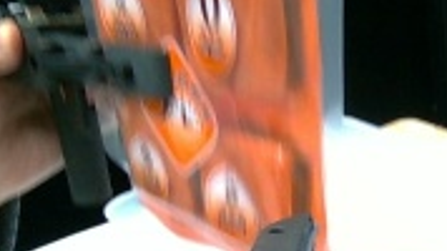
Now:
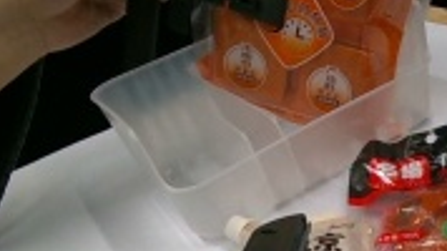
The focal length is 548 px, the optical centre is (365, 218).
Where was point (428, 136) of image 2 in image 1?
out of view
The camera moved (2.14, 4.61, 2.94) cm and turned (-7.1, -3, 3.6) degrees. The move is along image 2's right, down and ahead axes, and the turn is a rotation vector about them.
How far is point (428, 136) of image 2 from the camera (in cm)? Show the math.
Same point in image 1: out of view, so can't triangulate
Depth ≈ 38.9 cm
